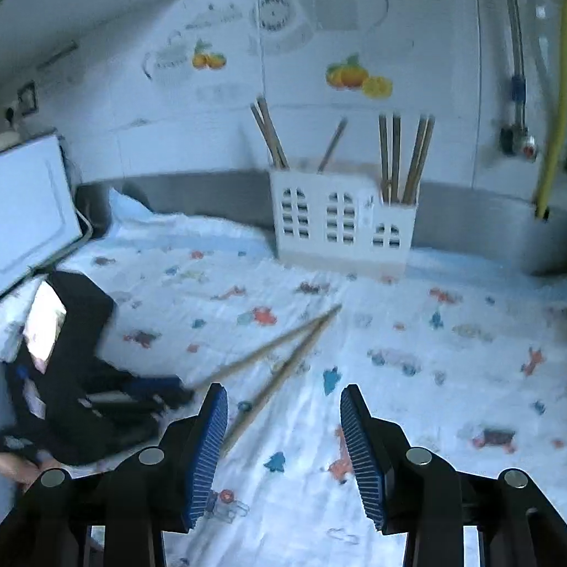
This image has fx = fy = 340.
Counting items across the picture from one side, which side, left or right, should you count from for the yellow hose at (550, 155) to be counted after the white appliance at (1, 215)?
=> left
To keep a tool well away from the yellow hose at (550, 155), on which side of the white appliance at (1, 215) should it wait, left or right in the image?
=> left
